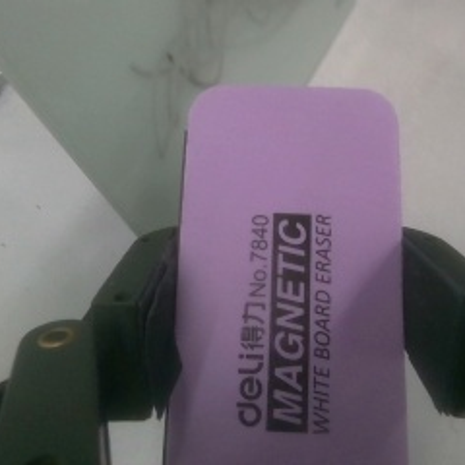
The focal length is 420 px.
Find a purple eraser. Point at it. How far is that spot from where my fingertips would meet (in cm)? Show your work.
Where the fingertips would meet: at (280, 260), depth: about 11.4 cm
Purple eraser: at (287, 398), depth: about 7.7 cm
Ahead = object depth - fingertip depth = 7.7 - 11.4 = -3.7 cm
Right of the fingertips: about -0.2 cm
Down from the fingertips: about 2.3 cm
Straight-line distance = sqrt(ahead^2 + right^2 + down^2) = sqrt((-3.7)^2 + (-0.2)^2 + 2.3^2) = 4.4 cm
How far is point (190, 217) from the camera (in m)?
0.084
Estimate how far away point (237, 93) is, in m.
0.089
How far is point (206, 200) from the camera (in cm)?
8.4
